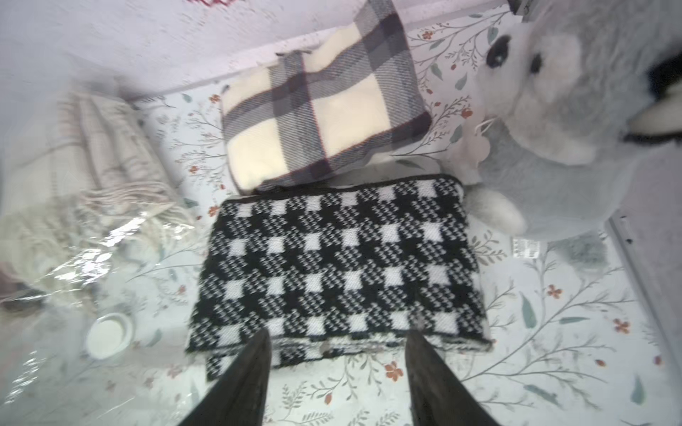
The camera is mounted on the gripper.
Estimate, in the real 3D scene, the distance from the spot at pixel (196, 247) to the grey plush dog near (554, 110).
around 413 mm

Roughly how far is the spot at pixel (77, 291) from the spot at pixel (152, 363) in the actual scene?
around 167 mm

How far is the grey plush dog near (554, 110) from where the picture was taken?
around 144 mm

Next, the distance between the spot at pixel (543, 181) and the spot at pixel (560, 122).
around 76 mm

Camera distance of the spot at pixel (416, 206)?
around 254 mm

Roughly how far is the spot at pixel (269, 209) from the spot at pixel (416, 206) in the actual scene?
around 171 mm

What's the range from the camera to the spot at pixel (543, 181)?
around 205 mm

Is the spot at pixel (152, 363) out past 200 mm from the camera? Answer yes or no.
yes

